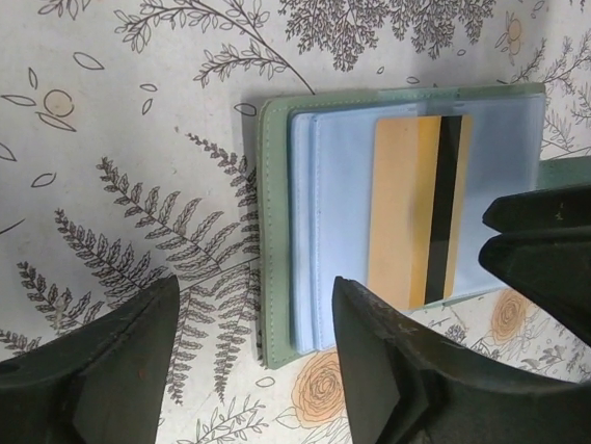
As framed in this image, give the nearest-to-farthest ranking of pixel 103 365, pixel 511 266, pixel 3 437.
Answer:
1. pixel 3 437
2. pixel 103 365
3. pixel 511 266

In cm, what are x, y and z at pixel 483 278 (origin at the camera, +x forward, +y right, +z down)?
(22.1, 9.0, 2.7)

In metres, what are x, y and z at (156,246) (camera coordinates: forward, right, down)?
(0.142, -0.045, 0.008)

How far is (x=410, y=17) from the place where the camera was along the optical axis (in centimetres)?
18.5

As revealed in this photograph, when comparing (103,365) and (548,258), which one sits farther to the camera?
(548,258)

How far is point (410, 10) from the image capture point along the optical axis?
18.4cm

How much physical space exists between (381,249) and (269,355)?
0.205 ft

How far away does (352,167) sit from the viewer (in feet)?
0.548

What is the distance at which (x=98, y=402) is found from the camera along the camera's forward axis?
7.4 centimetres

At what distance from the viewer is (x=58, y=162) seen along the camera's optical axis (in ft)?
0.396

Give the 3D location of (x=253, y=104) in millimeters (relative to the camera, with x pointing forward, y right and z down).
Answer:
(152, -14, -40)

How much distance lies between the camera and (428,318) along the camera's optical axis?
0.785 feet

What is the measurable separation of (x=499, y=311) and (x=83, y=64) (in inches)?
10.31

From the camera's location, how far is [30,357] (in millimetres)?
77

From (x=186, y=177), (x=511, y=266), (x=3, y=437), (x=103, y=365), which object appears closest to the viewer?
(x=3, y=437)

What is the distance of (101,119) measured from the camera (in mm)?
125

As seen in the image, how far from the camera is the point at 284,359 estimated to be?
182mm

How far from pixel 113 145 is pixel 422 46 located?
0.439 ft

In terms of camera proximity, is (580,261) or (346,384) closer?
(346,384)

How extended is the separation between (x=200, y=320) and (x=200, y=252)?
2.6 cm

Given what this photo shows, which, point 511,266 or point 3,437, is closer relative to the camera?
point 3,437

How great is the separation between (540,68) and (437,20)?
0.285 feet

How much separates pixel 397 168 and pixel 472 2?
89mm
